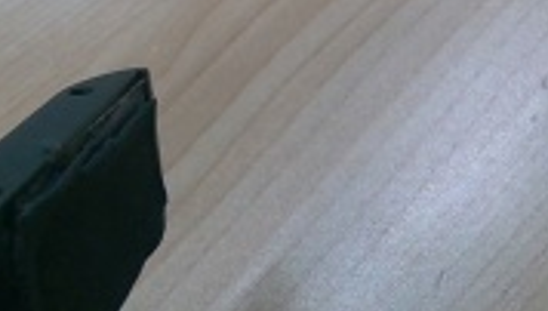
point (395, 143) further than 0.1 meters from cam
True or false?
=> true
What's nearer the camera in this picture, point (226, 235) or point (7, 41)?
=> I'd say point (226, 235).
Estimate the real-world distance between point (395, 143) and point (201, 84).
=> Around 0.048 meters.
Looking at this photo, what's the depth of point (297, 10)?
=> It's about 0.165 meters away.
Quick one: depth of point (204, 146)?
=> It's roughly 0.153 meters from the lens.
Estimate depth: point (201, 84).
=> 0.161 meters, roughly.
